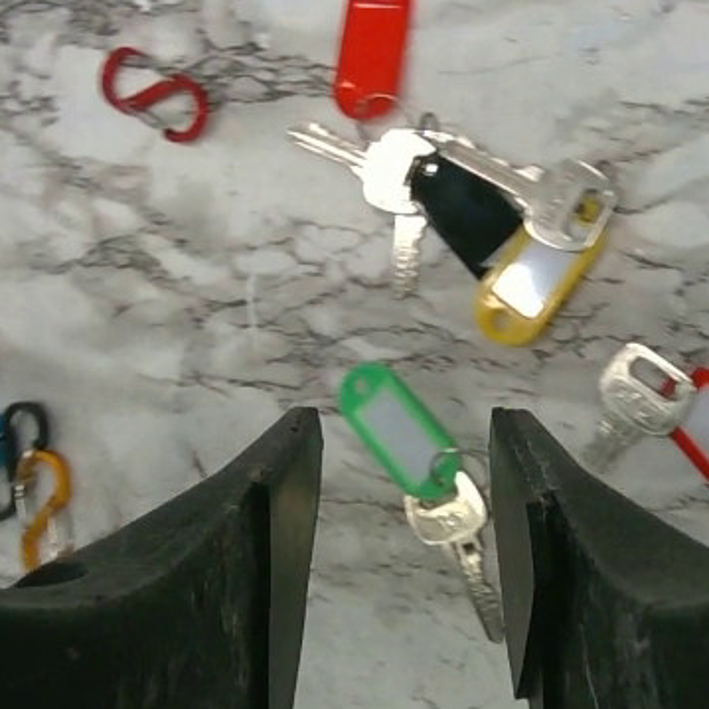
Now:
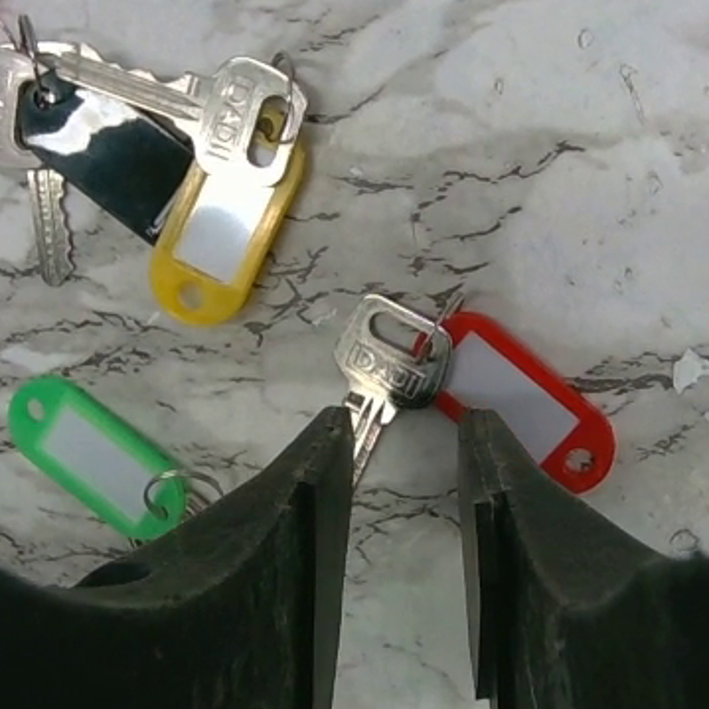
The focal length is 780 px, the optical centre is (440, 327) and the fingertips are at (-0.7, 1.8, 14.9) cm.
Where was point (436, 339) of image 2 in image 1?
[681, 385]
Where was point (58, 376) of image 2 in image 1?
[382, 365]
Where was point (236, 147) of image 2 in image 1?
[556, 220]
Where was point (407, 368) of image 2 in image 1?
[654, 404]
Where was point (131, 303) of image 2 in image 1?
[449, 320]
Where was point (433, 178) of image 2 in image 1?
[699, 265]
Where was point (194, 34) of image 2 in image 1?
[539, 139]
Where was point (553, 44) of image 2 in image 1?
out of view
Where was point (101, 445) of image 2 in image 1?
[404, 421]
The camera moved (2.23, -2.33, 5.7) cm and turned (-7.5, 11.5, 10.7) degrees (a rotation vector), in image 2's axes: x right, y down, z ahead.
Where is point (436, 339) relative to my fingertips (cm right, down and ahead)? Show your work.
Match in image 1: (681, 385)
Lens distortion: small
With the camera's turn undone = (681, 385) rotated by (7.5, -11.5, -10.7) degrees = (515, 253)
Disparity in y = 253 - 339 = -86 px
Pixels from centre = 253 - 327 = -74 px
Depth = (focal length * move down - pixels from centre * move ahead) / disparity = (780 * (-2.33) - (-74) * 5.7) / (-86) = (-1817.4 - (-421.8)) / (-86) = -1395.6 / (-86) = 16.2 cm
Right of the camera = (x - centre x) * depth / focal length = (436 - 440) * 16.2 / 780 = -0.1 cm
Down from the camera = (y - centre y) * depth / focal length = (339 - 327) * 16.2 / 780 = 0.2 cm
Offset = (right, down, depth) - fingertips = (-0.1, 0.2, 16.2) - (-0.7, 1.8, 14.9) = (0.6, -1.6, 1.3) cm
Between the fingers? no
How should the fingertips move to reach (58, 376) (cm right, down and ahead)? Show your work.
Match in image 1: (382, 365)
Lens distortion: small
With the camera's turn undone = (382, 365) rotated by (7.5, -11.5, -10.7) degrees = (219, 288)
Disparity in x = 219 - 58 = 161 px
Pixels from centre = 219 - 440 = -221 px
Depth = (focal length * move right - pixels from centre * move ahead) / disparity = (780 * 2.23 - (-221) * 5.7) / 161 = (1739.4 - (-1259.7)) / 161 = 2999.1 / 161 = 18.6 cm
Right of the camera = (x - centre x) * depth / focal length = (58 - 440) * 18.6 / 780 = -9.1 cm
Down from the camera = (y - centre y) * depth / focal length = (376 - 327) * 18.6 / 780 = 1.2 cm
Offset = (right, down, depth) - fingertips = (-9.1, 1.2, 18.6) - (-0.7, 1.8, 14.9) = (-8.4, -0.6, 3.7) cm
Between the fingers? no
